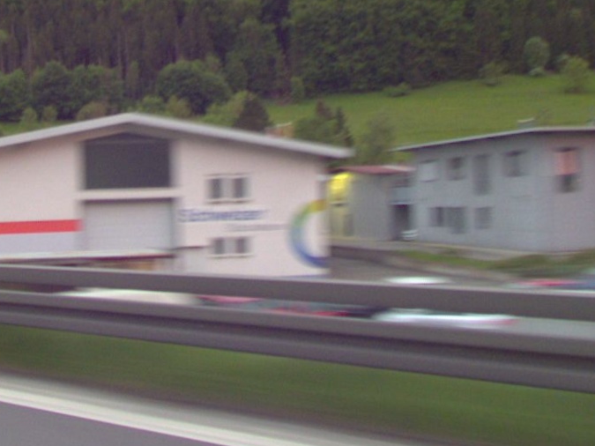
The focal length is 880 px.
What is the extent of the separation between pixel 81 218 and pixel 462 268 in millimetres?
21558

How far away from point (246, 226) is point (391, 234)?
2906cm

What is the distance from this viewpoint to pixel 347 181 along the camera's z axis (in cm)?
8082

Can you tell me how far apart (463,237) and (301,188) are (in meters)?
19.3

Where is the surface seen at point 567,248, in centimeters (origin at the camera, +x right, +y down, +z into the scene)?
(1517, 134, 5413)

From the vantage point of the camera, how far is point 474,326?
569 cm

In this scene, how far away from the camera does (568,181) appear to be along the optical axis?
5745 centimetres

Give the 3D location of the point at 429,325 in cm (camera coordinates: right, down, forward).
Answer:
(82, 63, 584)

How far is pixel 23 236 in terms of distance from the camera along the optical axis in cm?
4204

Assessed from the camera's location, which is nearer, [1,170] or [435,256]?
[1,170]

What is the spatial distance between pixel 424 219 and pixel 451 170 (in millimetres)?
5349

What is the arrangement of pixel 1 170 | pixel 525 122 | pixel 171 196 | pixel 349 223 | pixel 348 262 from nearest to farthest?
pixel 1 170
pixel 171 196
pixel 525 122
pixel 348 262
pixel 349 223

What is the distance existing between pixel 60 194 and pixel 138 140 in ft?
15.8

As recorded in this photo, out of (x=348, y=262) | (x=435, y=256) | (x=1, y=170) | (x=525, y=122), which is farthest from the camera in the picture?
(x=348, y=262)

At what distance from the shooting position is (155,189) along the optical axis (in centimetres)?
4430

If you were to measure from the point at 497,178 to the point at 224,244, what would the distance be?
2089cm

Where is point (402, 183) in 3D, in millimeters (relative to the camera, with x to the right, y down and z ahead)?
(7946, -3043, 71159)

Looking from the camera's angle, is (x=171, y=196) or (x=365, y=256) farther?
(x=365, y=256)

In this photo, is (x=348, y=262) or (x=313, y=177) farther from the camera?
(x=348, y=262)

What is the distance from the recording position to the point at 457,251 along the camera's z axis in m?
54.1

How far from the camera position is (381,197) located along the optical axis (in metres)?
74.6

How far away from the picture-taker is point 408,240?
71821 millimetres

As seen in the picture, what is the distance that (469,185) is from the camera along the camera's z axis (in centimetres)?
6134
